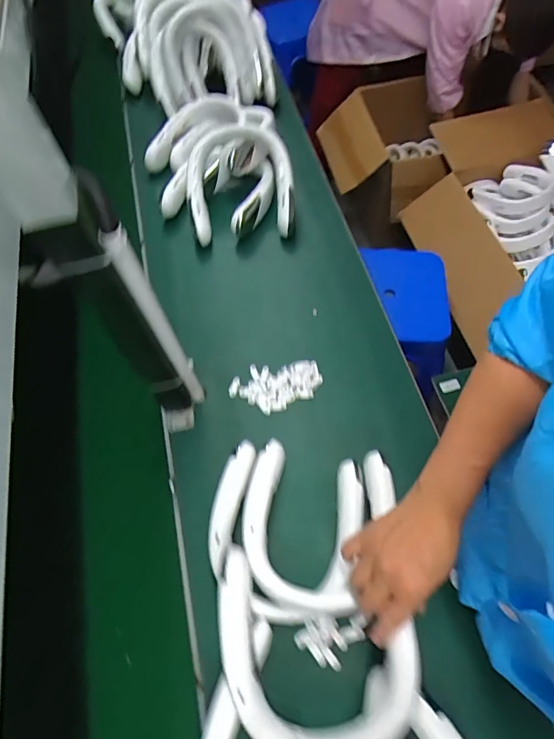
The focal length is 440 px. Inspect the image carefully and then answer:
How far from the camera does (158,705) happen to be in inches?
21.00

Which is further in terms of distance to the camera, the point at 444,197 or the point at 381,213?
the point at 381,213

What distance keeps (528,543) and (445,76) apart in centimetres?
168.7

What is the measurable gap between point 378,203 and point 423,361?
83.1 centimetres

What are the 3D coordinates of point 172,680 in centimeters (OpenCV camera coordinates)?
(-13.3, 39.5, 55.3)

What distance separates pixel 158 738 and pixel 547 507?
0.52 m

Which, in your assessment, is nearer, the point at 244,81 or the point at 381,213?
the point at 244,81

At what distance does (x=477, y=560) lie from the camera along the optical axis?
1.506 ft

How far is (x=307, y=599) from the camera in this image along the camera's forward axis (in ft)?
1.61

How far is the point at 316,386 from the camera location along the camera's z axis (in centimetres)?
69.8

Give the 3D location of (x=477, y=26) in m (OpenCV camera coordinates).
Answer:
(0.718, -1.225, 1.557)

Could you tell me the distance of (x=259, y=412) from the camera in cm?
68.2

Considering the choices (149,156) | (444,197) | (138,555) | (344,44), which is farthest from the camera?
(344,44)

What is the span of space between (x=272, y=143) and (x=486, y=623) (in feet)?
2.60

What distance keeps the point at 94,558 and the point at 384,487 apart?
0.41m

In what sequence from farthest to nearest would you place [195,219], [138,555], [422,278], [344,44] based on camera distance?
[344,44], [422,278], [195,219], [138,555]

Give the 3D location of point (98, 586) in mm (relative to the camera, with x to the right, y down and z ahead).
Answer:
(-241, 293, 588)

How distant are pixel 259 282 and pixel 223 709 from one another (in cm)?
63.9

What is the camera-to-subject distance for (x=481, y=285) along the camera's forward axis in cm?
133.8

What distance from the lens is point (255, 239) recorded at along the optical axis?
0.85m

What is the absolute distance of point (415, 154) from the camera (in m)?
1.92

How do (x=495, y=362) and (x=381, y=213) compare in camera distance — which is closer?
(x=495, y=362)

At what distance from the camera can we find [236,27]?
92.7 cm
